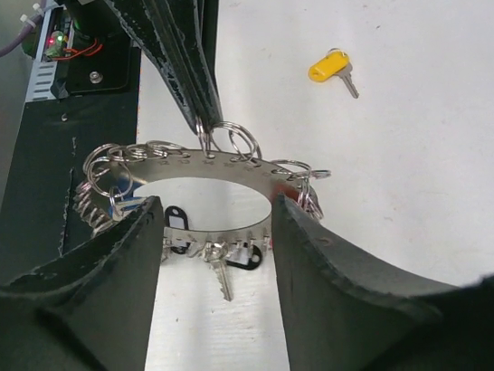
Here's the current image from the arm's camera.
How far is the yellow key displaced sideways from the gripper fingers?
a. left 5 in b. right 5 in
b.
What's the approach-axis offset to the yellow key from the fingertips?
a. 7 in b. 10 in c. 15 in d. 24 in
b.
